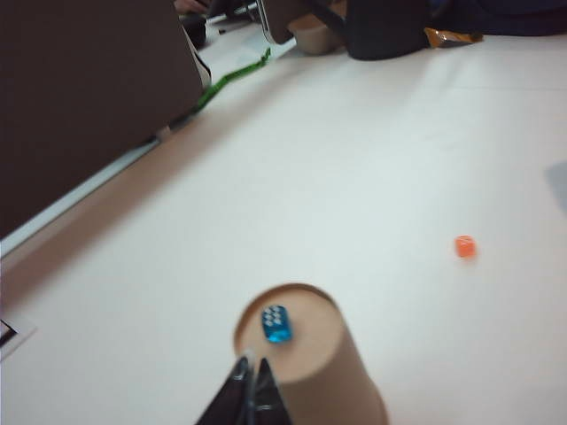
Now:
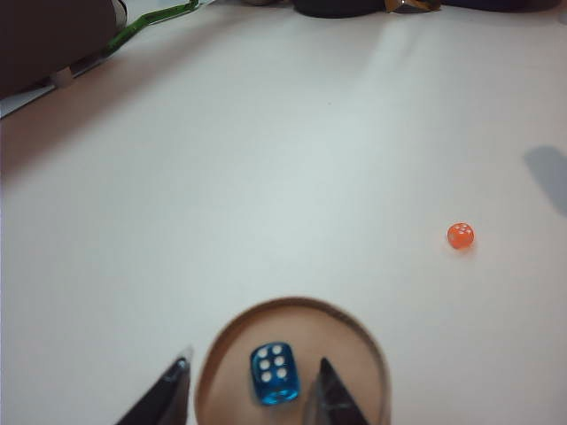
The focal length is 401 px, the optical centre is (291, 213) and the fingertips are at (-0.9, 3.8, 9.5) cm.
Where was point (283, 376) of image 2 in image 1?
[278, 323]
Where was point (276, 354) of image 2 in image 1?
[275, 311]
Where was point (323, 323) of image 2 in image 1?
[312, 299]
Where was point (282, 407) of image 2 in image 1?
[281, 344]
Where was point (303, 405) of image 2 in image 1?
[292, 342]
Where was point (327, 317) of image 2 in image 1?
[315, 296]
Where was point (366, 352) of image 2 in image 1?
[333, 314]
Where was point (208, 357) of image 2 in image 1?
[244, 318]
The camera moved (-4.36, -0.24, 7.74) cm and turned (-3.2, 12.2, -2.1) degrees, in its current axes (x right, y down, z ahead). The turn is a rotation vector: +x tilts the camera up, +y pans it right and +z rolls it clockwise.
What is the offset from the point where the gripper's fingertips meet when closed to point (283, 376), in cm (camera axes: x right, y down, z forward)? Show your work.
In image 1: (278, 323)
Lens distortion: small
Without the rotation = (278, 323) rotated by (3.2, -12.2, 2.1) degrees = (188, 300)
Shift in x = 188 - 283 = -95 px
Pixels from centre = 188 - 291 = -103 px
Depth = (focal length · move right - pixels from centre · move ahead) / shift = (401 · (-4.36) - (-103) · 7.74) / (-95) = (-1748.36 - (-797.22)) / (-95) = -951.14 / (-95) = 10.0 cm
Right of the camera = (x - centre x) · depth / focal length = (283 - 291) · 10.0 / 401 = -0.2 cm
Down from the camera = (y - centre y) · depth / focal length = (376 - 213) · 10.0 / 401 = 4.1 cm
Offset = (right, down, depth) - fingertips = (-0.2, 4.1, 10.0) - (-0.9, 3.8, 9.5) = (0.7, 0.3, 0.5) cm
Is that point where the fingertips would close? yes
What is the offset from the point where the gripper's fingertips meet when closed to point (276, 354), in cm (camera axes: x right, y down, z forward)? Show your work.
In image 1: (275, 311)
Lens distortion: small
Without the rotation = (275, 311) rotated by (3.2, -12.2, 2.1) degrees = (185, 288)
Shift in x = 185 - 276 = -91 px
Pixels from centre = 185 - 291 = -106 px
Depth = (focal length · move right - pixels from centre · move ahead) / shift = (401 · (-4.36) - (-106) · 7.74) / (-91) = (-1748.36 - (-820.44)) / (-91) = -927.92 / (-91) = 10.2 cm
Right of the camera = (x - centre x) · depth / focal length = (276 - 291) · 10.2 / 401 = -0.4 cm
Down from the camera = (y - centre y) · depth / focal length = (354 - 213) · 10.2 / 401 = 3.6 cm
Offset = (right, down, depth) - fingertips = (-0.4, 3.6, 10.2) - (-0.9, 3.8, 9.5) = (0.5, -0.2, 0.7) cm
Is that point where the fingertips would close? maybe
